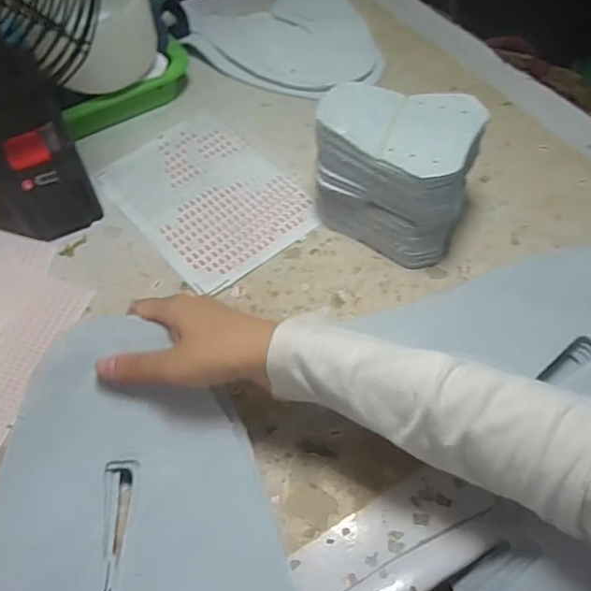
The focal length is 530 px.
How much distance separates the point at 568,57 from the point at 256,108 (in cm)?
147.3

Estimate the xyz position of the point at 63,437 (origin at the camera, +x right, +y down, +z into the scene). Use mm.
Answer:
(-158, 96, 349)

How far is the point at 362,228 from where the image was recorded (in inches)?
18.60

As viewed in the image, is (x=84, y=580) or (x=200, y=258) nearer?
(x=84, y=580)

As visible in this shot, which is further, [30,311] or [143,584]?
[30,311]

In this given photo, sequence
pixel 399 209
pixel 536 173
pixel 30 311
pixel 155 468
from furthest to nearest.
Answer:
1. pixel 536 173
2. pixel 30 311
3. pixel 399 209
4. pixel 155 468

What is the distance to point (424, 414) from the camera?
28.6 centimetres

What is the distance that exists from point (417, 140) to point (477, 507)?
0.258 meters

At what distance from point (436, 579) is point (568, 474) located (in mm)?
123

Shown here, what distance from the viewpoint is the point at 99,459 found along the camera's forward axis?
34.9 centimetres

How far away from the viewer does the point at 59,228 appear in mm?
493

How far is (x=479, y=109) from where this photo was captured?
40.5cm

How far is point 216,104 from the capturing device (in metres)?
0.610

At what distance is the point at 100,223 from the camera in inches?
20.17

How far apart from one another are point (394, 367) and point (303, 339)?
0.053 meters

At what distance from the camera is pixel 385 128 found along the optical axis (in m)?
0.402

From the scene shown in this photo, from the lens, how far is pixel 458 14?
1888 mm

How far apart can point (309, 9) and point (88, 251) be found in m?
0.435

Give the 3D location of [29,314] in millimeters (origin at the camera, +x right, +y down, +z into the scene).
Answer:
(-231, 17, 455)

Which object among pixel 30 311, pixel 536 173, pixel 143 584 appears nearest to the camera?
pixel 143 584

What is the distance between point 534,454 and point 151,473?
0.763ft

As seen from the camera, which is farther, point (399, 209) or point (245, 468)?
point (399, 209)

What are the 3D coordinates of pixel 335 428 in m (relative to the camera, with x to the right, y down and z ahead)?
(0.029, 0.098, 0.384)
